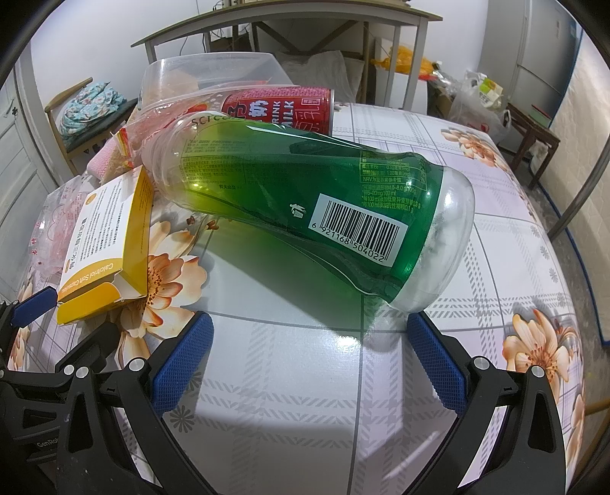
Prompt: Check: the point at 317,175 nearer than 6 cm to camera? Write 1 for yes and 0 for no.
Response: 0

Prompt: Check: the point at 426,279 nearer than 10 cm to camera? Write 1 for yes and 0 for no.
Response: 1

Prompt: Check: the point at 453,116 nearer than 300 cm to camera? Write 1 for yes and 0 for no.
Response: 1

Prompt: Check: the point at 390,319 nearer than 19 cm to camera? Write 1 for yes and 0 for no.
Response: 1

Prompt: Check: the point at 273,237 nearer than 20 cm to camera? Write 1 for yes and 0 for no.
Response: 1

Prompt: Check: the point at 132,320 nearer than 20 cm to camera? Write 1 for yes and 0 for no.
Response: 1

